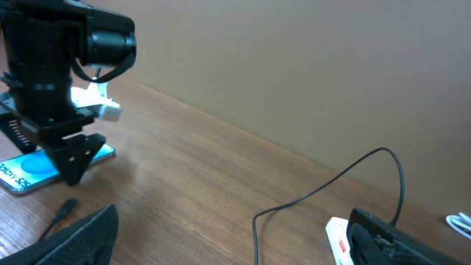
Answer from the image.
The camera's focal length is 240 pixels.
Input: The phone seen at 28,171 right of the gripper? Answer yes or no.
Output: no
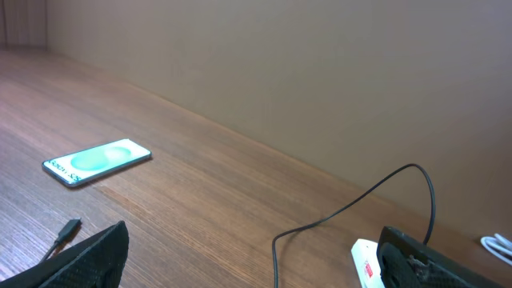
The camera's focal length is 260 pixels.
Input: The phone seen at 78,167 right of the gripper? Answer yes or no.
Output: no
